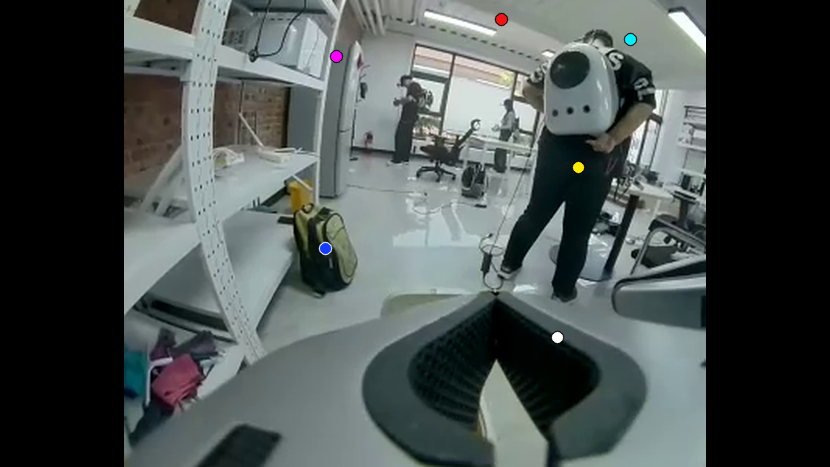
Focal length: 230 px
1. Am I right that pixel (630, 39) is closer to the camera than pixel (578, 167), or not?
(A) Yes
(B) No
B
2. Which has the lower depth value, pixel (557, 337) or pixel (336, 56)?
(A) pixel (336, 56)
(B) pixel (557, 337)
B
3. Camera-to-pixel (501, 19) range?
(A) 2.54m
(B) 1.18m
A
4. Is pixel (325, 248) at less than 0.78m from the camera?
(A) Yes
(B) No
B
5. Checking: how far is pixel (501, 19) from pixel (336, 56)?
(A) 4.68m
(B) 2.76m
B
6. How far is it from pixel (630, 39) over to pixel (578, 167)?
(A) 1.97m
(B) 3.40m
B
